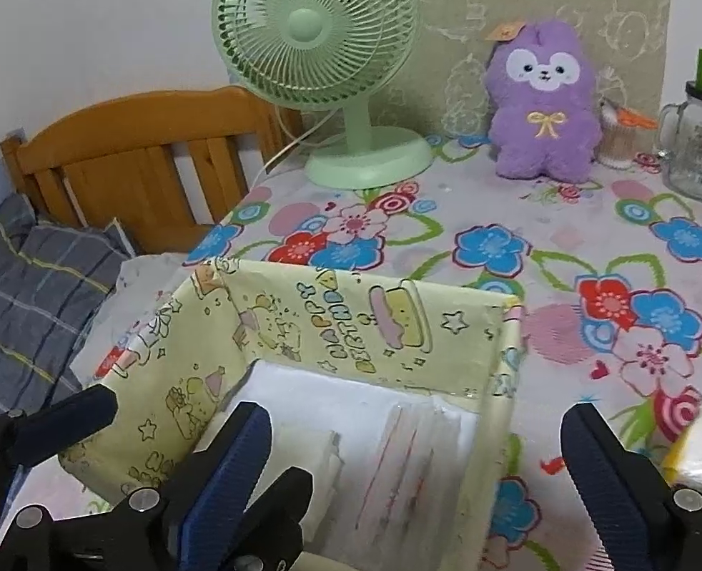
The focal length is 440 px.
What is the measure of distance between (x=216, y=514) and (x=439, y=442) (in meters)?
0.184

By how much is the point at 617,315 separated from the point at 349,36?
1.152 ft

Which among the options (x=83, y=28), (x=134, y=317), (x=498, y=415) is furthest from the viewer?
(x=83, y=28)

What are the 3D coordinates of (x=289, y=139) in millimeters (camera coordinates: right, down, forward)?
(-104, -233, 683)

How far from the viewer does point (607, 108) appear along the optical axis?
47.2 centimetres

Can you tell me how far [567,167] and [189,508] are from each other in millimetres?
511

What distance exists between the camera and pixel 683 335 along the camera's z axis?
273mm

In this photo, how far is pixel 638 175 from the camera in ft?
1.539

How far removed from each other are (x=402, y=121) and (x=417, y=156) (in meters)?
0.135

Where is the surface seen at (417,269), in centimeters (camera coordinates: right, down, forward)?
(5.9, -1.4, 39.1)

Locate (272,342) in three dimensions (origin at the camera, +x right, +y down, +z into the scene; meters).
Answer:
(-0.054, 0.038, 0.295)

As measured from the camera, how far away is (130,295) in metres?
0.596

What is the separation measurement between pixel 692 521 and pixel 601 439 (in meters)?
0.033

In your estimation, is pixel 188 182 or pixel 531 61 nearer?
pixel 531 61

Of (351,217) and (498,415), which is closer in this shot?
(498,415)

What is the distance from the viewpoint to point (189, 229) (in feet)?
2.976

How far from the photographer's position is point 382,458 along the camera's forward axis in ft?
0.793

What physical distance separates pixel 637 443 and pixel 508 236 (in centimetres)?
23.8

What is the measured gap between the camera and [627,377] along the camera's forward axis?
0.850ft

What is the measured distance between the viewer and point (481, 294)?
0.692 feet

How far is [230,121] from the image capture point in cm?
69.5

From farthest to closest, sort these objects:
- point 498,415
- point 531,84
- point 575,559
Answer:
point 531,84, point 575,559, point 498,415

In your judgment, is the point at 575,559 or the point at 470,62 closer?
the point at 575,559
